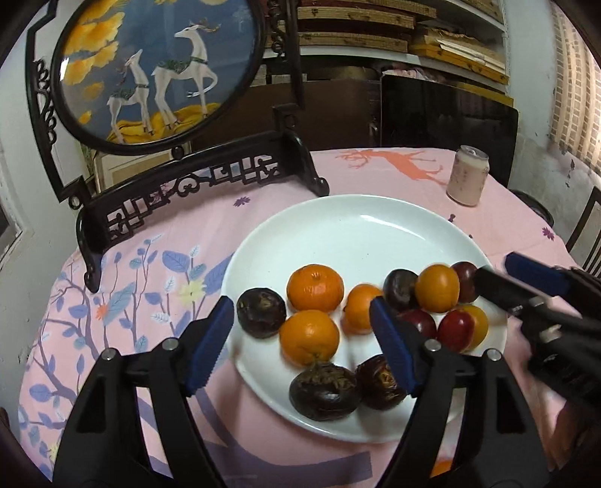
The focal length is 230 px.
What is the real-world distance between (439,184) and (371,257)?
0.842 feet

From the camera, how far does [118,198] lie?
0.818ft

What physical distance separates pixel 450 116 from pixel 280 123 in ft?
3.508

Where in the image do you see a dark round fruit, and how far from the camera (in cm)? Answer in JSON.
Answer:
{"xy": [260, 312], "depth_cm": 15.8}

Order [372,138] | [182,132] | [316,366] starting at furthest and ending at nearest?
1. [372,138]
2. [182,132]
3. [316,366]

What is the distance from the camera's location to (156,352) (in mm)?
65

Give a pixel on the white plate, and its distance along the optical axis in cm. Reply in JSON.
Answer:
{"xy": [338, 225], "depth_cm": 26.2}

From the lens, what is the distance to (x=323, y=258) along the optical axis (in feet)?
0.771

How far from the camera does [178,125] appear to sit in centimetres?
24.8

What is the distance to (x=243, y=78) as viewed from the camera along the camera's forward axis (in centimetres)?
25.9

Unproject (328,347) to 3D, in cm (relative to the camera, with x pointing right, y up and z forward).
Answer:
(1.7, -6.7, 13.1)

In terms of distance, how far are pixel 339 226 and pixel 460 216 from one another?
0.200m

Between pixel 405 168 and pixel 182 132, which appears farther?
pixel 405 168

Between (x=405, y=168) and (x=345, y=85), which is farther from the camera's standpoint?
(x=345, y=85)

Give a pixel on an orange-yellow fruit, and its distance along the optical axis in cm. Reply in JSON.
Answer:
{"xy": [437, 288], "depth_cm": 14.5}

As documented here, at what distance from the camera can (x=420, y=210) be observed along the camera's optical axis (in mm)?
247

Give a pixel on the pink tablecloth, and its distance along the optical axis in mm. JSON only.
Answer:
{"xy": [150, 263], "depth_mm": 244}

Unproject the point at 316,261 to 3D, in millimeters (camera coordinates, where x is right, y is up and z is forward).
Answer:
(17, -23, 233)

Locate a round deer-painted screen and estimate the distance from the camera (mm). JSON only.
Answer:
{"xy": [158, 68], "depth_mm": 187}

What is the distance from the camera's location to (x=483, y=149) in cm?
111.7

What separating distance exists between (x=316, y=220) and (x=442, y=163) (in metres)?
0.384

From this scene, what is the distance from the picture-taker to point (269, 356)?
6.07 inches

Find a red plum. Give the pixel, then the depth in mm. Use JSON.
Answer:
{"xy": [455, 329], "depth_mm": 117}
